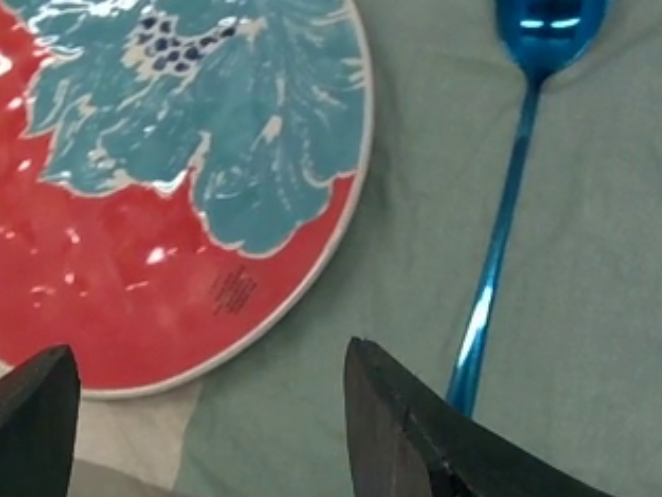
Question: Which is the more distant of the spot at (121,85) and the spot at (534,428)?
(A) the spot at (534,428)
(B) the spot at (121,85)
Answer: (B)

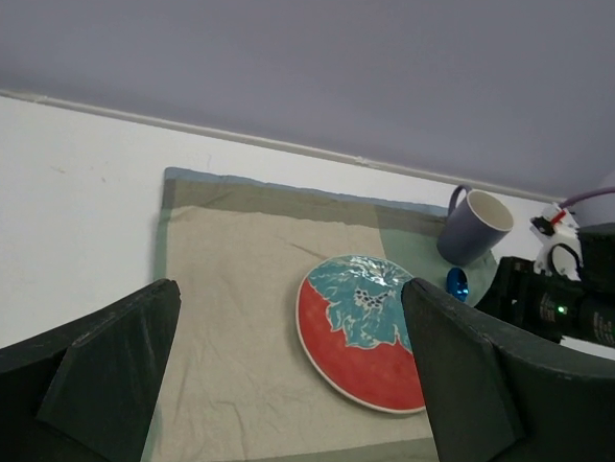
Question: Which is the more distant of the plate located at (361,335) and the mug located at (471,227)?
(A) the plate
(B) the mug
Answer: (B)

